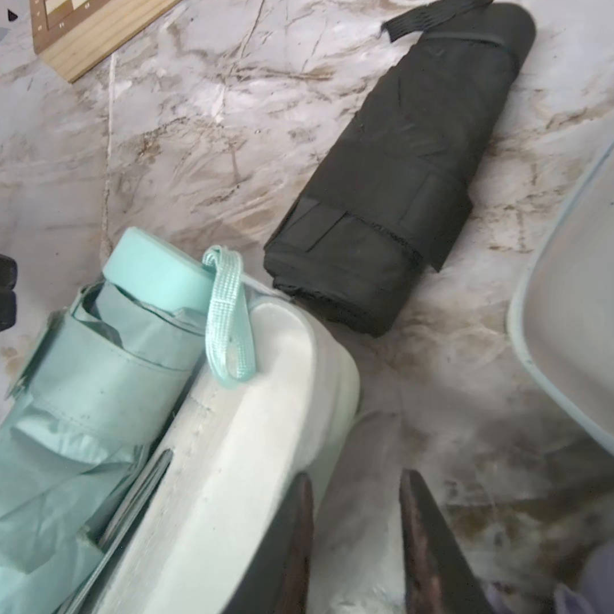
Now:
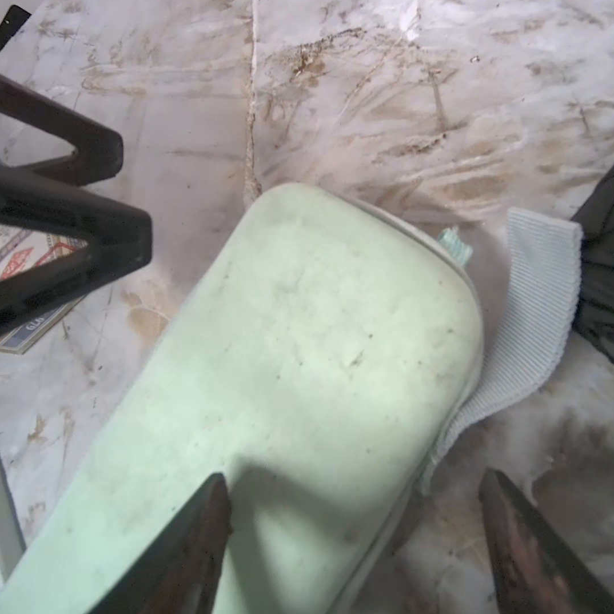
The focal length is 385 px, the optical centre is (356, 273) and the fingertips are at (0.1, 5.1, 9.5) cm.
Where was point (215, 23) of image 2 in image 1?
[80, 123]
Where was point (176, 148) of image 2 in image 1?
[48, 225]
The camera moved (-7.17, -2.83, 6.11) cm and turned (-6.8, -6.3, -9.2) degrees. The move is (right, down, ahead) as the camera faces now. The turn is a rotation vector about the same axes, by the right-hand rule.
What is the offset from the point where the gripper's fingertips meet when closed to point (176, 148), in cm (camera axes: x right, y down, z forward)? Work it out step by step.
Same point in image 1: (48, 225)
Lens distortion: small
With the camera's turn undone = (48, 225) rotated by (6.8, 6.3, 9.2) degrees = (119, 140)
Parallax in x = 119 − 176 = -57 px
Pixels from centre = 119 − 356 = -237 px
Depth = (focal length × move right − pixels from centre × move ahead) / parallax = (385 × (-7.17) − (-237) × 6.11) / (-57) = (-2760.45 − (-1448.07)) / (-57) = -1312.38 / (-57) = 23.0 cm
Right of the camera ≈ -10.7 cm
Down from the camera ≈ -6.9 cm
From the fingertips = (right, down, depth) − fingertips = (-10.7, -6.9, 23.0) − (0.1, 5.1, 9.5) = (-10.8, -12.0, 13.5) cm
Is that point where the fingertips would close? no
